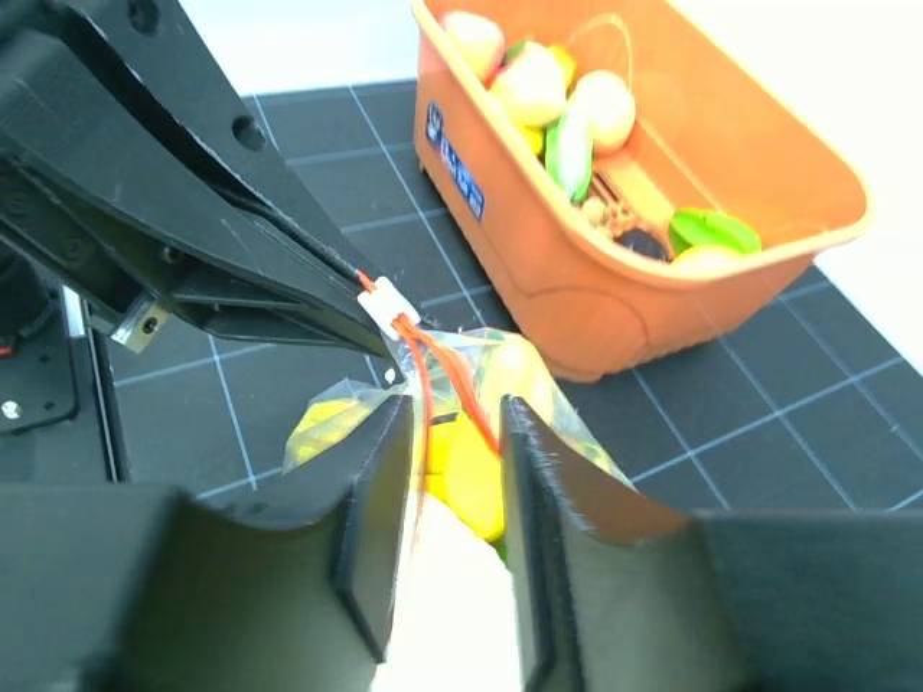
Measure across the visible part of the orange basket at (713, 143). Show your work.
Real size ~ 29.3 cm
Opposite edges: (468, 243), (723, 52)
Apparent size = sqrt((723 - 468)**2 + (243 - 52)**2) = 319 px
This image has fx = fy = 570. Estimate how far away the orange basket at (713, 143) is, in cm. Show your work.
Depth = focal length * real size / apparent size = 570 * 29.3 / 319 = 52.4 cm
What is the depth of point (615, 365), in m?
0.443
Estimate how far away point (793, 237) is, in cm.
48.1
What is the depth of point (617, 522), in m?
0.072
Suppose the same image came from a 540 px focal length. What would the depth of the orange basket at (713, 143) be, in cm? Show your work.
Depth = focal length * real size / apparent size = 540 * 29.3 / 319 = 49.6 cm
